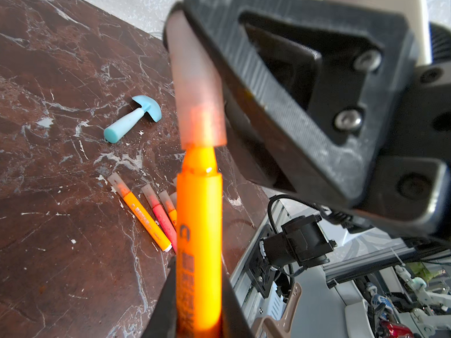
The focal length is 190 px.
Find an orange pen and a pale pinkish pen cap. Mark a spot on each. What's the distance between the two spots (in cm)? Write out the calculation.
Orange pen: at (197, 81), depth ~ 5.8 cm
Pale pinkish pen cap: at (147, 189), depth ~ 31.7 cm
Offset across the image ~ 10.4 cm
Depth offset = 31.7 - 5.8 = 25.9 cm
Total distance = sqrt(offset across the image**2 + depth offset**2) = sqrt(10.4**2 + 25.9**2) = 27.9 cm
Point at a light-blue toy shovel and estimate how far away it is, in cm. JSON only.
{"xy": [120, 127], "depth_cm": 32.4}
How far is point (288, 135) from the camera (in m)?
0.060
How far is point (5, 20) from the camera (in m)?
0.305
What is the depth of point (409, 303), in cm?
91.9
